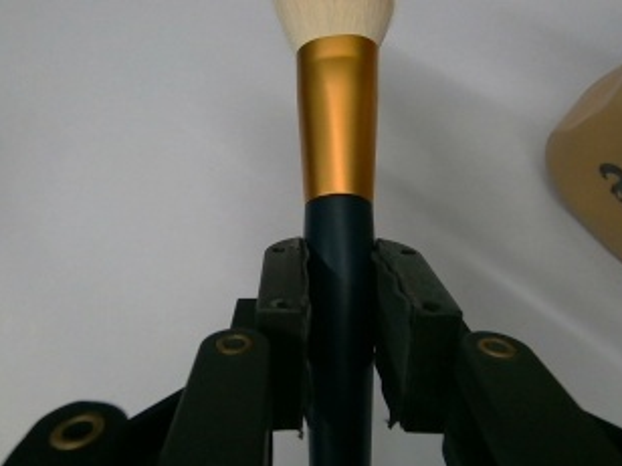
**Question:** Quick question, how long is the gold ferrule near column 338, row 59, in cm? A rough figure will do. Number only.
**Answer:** 3

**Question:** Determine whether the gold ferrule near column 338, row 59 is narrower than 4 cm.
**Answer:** yes

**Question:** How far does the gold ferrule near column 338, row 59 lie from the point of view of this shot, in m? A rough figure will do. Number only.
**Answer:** 0.09

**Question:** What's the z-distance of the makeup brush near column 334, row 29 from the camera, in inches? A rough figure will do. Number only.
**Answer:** 4

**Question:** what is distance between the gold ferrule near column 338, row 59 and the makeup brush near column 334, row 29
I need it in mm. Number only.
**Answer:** 7

